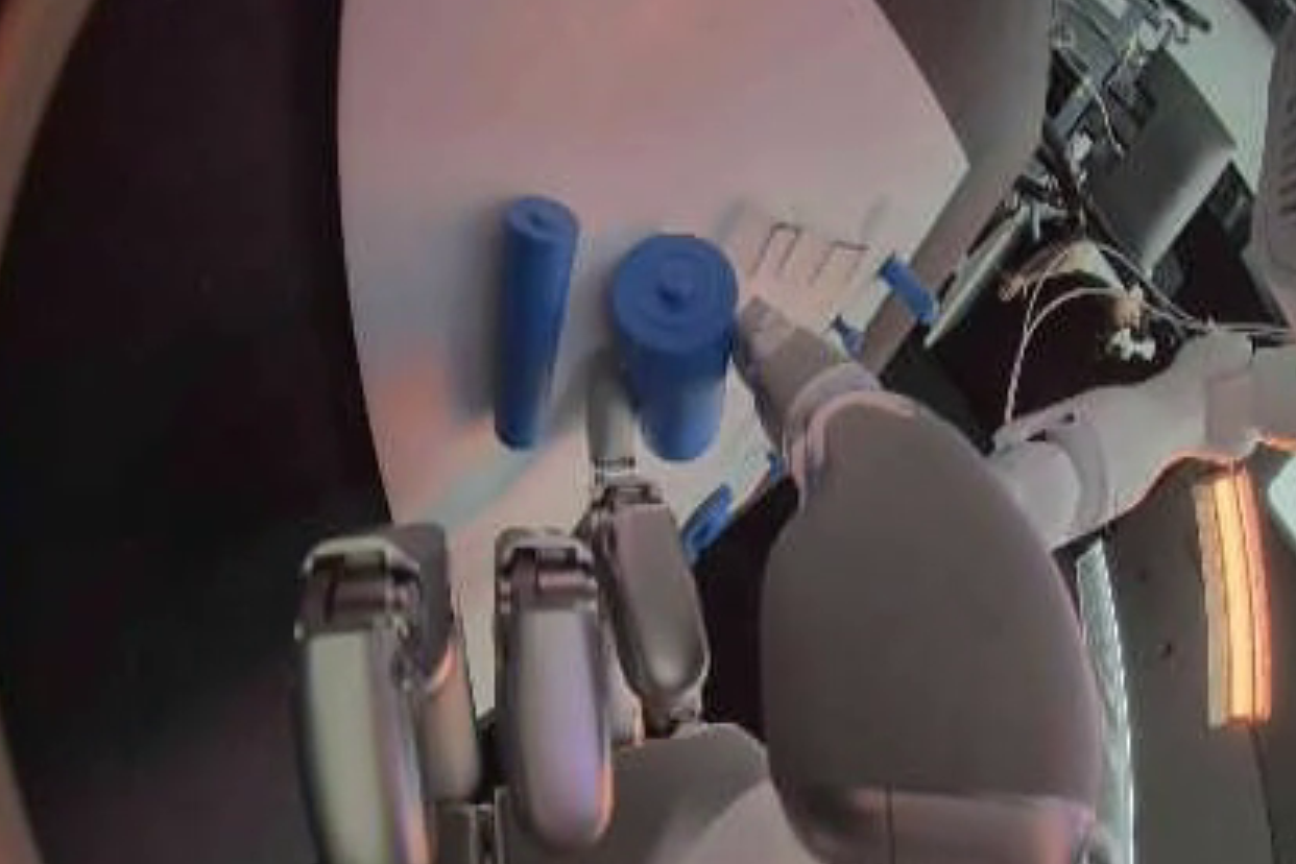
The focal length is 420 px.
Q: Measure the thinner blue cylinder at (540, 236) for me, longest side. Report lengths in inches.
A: I'd put the thinner blue cylinder at (540, 236) at 1.9 in.
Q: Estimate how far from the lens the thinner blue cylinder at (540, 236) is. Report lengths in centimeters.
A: Looks like 6.8 cm.
